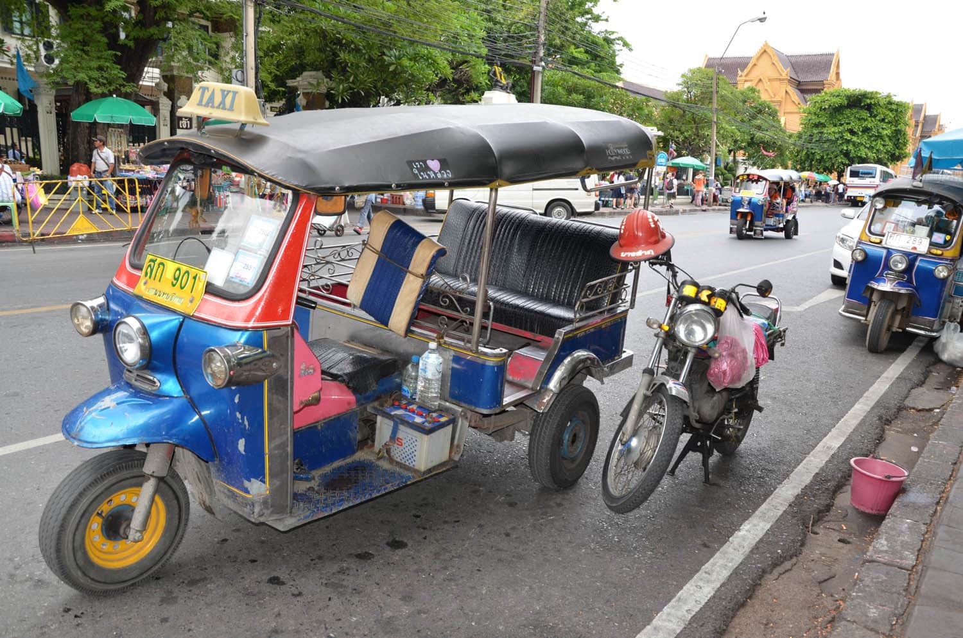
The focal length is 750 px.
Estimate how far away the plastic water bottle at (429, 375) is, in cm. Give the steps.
Edges: (433, 341), (428, 407)
Real size ≈ 37.3 cm
Size in the image = √((433 - 428)² + (407 - 341)²) = 66 px
Distance from the camera = focal length × real size / size in the image = 750 × 37.3 / 66 = 423.9 cm
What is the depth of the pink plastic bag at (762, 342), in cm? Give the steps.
Edges: (755, 322), (761, 367)
Real size ≈ 29.6 cm
Size in the image = √((761 - 755)² + (367 - 322)²) = 45 px
Distance from the camera = focal length × real size / size in the image = 750 × 29.6 / 45 = 493.3 cm
